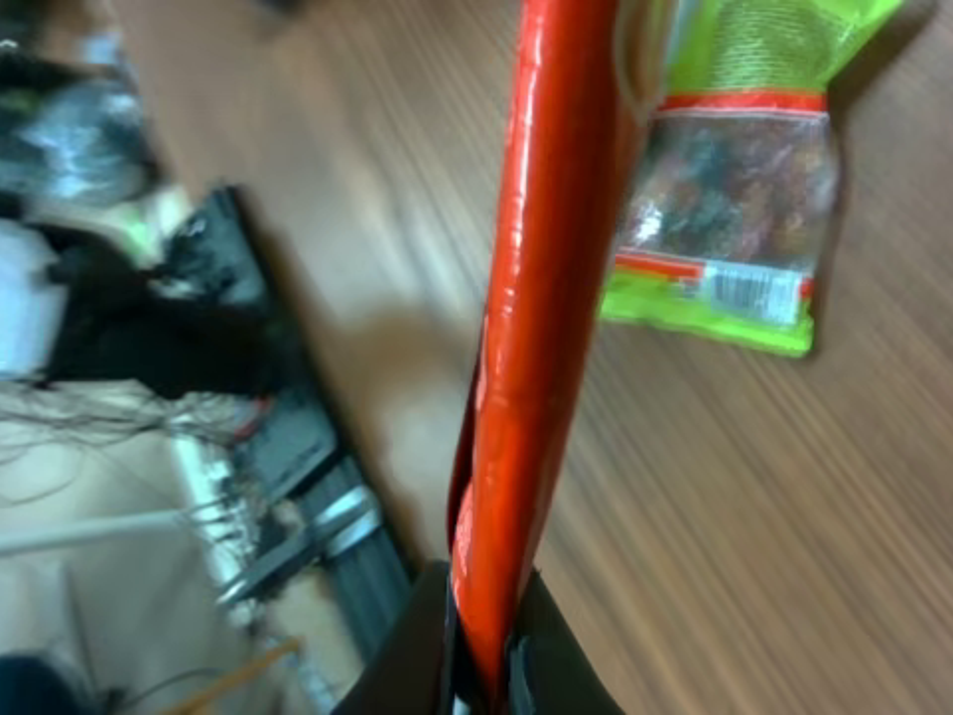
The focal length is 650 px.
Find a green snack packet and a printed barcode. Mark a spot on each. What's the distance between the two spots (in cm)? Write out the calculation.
Green snack packet: pixel (729, 211), depth ≈ 27.5 cm
Printed barcode: pixel (755, 290), depth ≈ 26.9 cm
Offset across the image ≈ 3.6 cm
Depth offset = 27.5 - 26.9 = 0.6 cm
Distance = √(offset across the image² + depth offset²) = √(3.6² + 0.6²) = 3.6 cm
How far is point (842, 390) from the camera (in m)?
0.268
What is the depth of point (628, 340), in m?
0.321
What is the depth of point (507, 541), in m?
0.070
